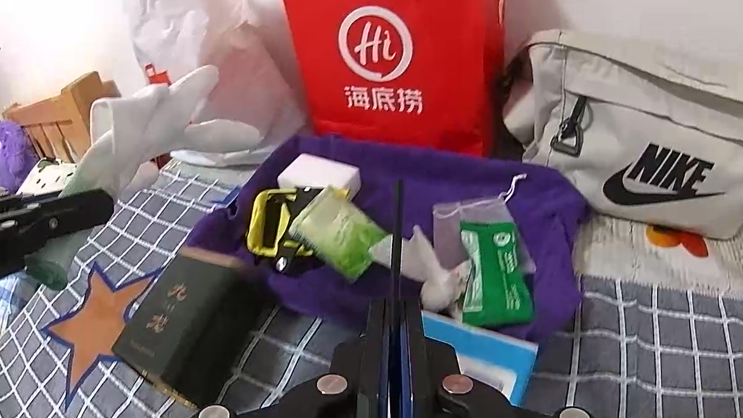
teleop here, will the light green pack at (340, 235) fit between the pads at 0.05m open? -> No.
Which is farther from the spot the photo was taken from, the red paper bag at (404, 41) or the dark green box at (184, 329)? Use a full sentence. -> Comparing how far the red paper bag at (404, 41) and the dark green box at (184, 329) are from the camera, the farther is the red paper bag.
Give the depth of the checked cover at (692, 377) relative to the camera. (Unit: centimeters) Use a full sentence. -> Relative to the camera, the checked cover at (692, 377) sits at a depth of 21.5cm.
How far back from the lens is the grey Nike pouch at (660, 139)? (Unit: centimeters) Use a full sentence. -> The grey Nike pouch at (660, 139) is at a depth of 29.1cm.
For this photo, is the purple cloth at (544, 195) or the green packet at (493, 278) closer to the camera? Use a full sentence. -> The nearer to the camera, of the purple cloth at (544, 195) and the green packet at (493, 278), is the green packet.
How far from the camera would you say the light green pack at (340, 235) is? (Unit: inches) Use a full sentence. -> From where the picture was taken, the light green pack at (340, 235) is about 12.6in away.
